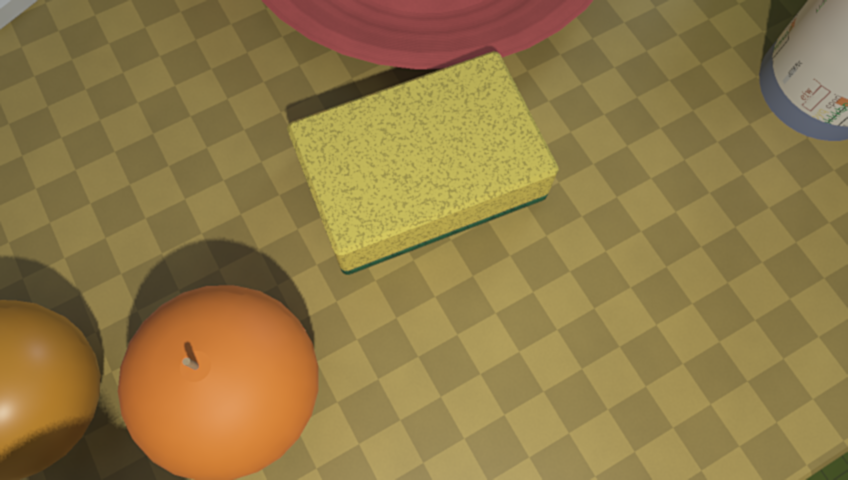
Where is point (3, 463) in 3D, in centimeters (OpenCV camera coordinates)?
(-15.1, 8.0, 25.3)

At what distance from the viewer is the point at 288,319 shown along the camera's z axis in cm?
27.0

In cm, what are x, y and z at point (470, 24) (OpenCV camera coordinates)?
(2.4, -11.1, 36.2)

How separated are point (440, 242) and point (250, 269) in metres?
0.090

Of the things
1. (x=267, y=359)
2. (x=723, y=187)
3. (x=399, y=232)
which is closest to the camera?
(x=267, y=359)

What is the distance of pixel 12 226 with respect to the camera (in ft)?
1.097

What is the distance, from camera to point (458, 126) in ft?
1.038

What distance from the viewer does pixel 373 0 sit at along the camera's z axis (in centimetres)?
37.3

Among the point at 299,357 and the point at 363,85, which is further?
the point at 363,85

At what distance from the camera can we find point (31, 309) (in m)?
0.273

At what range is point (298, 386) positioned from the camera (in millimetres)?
259

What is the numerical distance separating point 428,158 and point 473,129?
0.082ft

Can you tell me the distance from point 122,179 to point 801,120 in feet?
1.095

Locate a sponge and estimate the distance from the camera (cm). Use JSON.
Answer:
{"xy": [422, 161], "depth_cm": 31.0}

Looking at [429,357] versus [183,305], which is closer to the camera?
[183,305]

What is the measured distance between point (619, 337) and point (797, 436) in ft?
0.278

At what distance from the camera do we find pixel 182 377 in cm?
24.3

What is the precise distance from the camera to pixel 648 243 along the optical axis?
0.333 m
